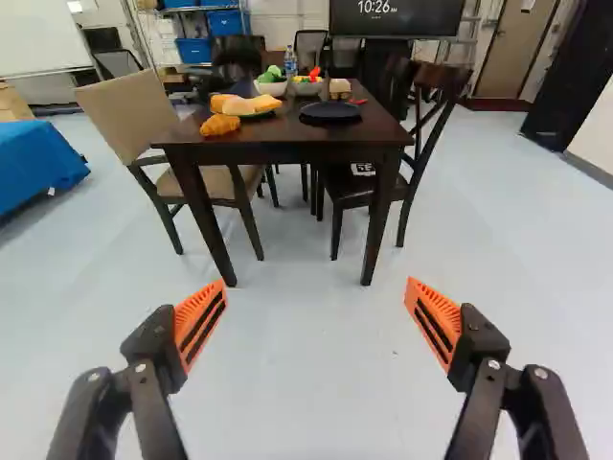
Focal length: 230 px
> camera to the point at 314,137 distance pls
Approx. 688 millimeters
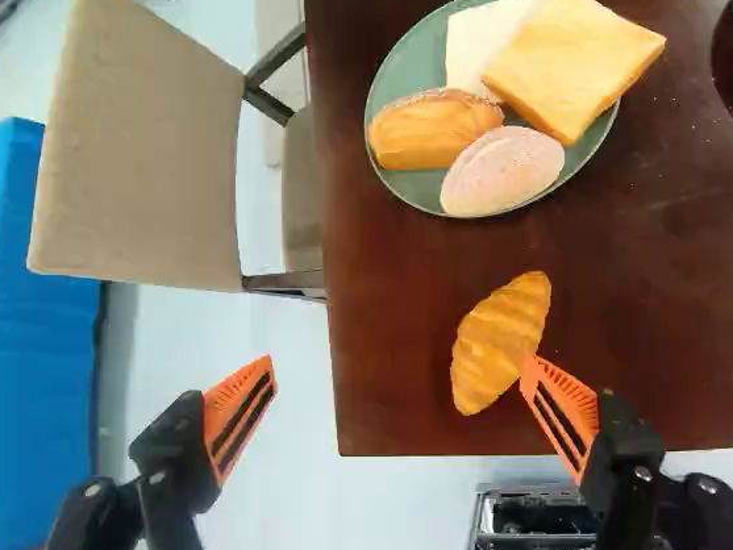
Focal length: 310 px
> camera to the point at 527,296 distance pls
Approx. 258 millimeters
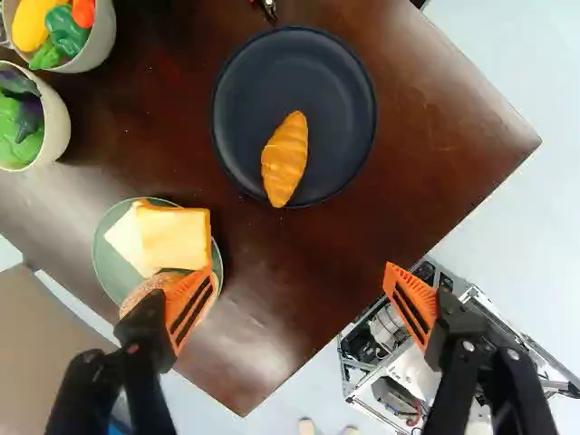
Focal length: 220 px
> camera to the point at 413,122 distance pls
Approx. 330 millimeters
